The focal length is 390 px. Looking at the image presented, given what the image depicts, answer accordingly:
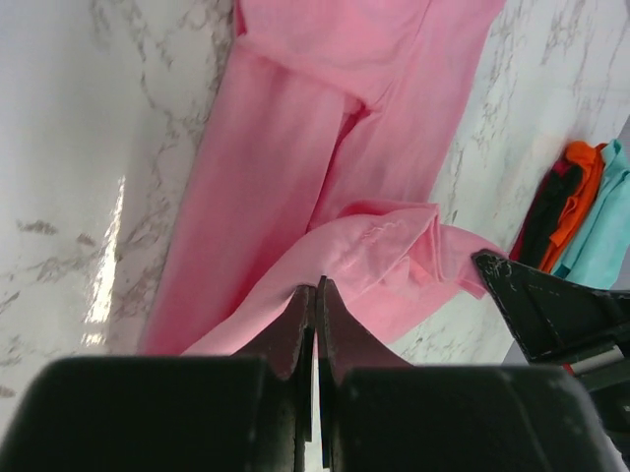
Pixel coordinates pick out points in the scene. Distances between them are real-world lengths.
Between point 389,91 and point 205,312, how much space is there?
193 mm

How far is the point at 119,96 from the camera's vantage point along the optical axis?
178mm

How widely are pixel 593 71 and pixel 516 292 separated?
0.397m

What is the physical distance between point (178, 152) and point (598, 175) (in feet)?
1.714

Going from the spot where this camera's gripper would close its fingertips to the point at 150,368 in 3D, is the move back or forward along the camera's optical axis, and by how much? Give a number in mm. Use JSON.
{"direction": "back", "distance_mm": 116}

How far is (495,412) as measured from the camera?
3.1 cm

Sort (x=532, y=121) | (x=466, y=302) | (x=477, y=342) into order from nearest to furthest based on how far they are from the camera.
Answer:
(x=532, y=121) < (x=466, y=302) < (x=477, y=342)

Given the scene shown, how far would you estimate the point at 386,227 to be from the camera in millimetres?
226

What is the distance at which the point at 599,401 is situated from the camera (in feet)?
0.774

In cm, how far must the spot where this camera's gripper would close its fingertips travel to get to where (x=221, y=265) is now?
10.8

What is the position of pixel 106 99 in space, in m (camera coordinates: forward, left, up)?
(0.176, 0.098, 0.063)

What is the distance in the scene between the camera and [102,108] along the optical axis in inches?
6.93

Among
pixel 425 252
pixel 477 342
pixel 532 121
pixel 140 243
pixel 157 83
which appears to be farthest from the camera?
pixel 477 342

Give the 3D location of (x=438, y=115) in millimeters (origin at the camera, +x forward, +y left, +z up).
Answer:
(315, -97, 100)

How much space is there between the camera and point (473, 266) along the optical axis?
0.920 ft

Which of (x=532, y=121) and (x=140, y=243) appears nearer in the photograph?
(x=140, y=243)

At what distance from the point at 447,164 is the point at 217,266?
0.239m

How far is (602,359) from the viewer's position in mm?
229

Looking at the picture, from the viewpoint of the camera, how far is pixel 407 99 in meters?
0.286

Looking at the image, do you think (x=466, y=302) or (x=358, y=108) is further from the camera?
(x=466, y=302)

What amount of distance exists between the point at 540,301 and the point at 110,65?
0.286m

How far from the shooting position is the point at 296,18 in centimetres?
20.4

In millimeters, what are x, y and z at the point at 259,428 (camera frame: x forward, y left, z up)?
(37, 6, -18)

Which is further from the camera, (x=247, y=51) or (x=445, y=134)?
(x=445, y=134)

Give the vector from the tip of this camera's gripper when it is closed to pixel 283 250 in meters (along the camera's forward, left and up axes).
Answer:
(0.113, 0.024, 0.010)

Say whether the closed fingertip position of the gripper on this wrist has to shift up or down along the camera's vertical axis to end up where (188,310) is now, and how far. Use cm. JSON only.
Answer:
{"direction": "down", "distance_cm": 2.6}

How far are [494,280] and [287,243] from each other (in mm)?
149
